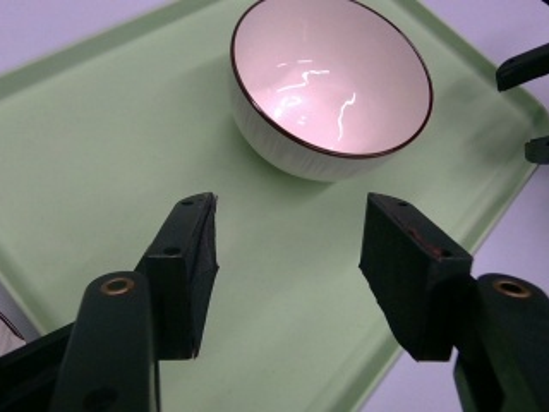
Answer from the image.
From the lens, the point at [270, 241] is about 0.219 meters away.
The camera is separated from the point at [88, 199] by 0.200 meters.
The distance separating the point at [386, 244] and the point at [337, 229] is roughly 0.143 meters.
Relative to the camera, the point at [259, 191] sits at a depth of 0.231 meters.
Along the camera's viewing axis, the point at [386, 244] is 0.092 meters out.
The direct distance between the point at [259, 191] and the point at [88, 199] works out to 0.099 meters.
